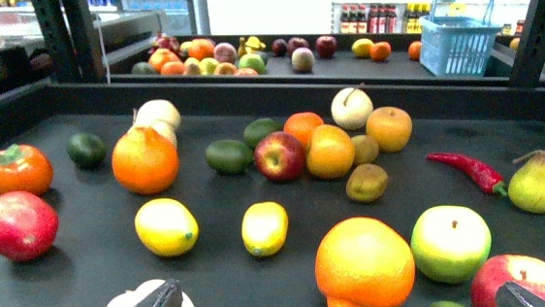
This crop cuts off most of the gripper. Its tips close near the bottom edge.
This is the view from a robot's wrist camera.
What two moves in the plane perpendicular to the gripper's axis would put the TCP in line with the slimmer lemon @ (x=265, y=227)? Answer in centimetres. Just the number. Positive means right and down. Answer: -5.7, 18.8
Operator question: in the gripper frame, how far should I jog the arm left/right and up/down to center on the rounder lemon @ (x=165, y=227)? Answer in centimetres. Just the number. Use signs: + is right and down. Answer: -17.2, 17.6
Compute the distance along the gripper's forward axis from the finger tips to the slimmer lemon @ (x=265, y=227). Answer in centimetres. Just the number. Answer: 32.3
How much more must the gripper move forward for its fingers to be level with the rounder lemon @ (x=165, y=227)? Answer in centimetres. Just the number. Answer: 30.4
